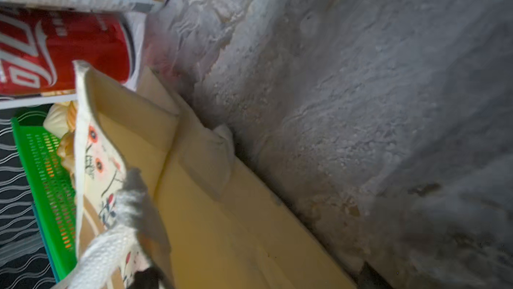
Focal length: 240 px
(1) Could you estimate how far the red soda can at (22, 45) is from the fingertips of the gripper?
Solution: 23.3 cm.
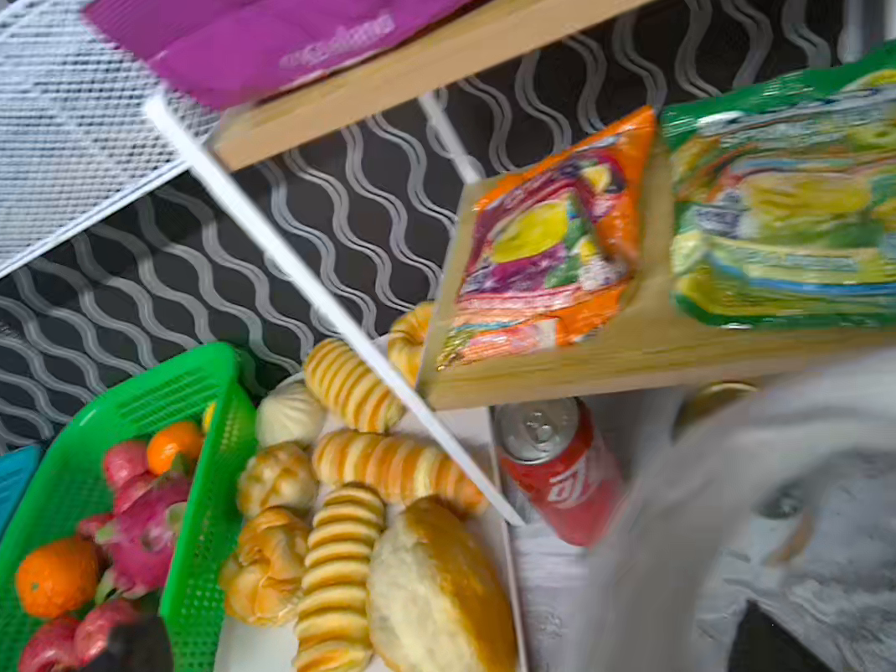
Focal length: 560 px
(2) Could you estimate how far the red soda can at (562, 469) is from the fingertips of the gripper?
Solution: 24.7 cm.
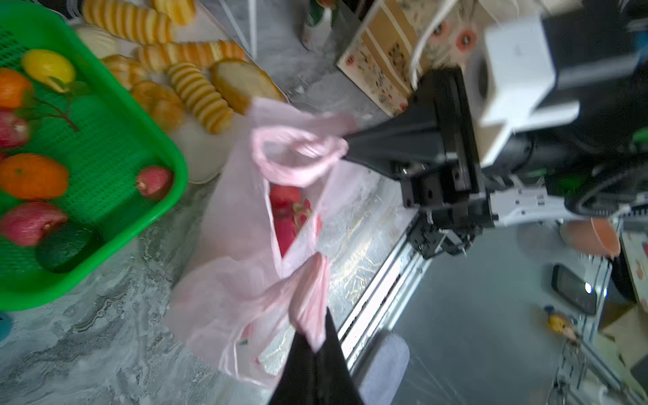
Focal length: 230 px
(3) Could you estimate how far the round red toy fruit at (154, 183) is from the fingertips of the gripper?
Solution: 38.4 cm.
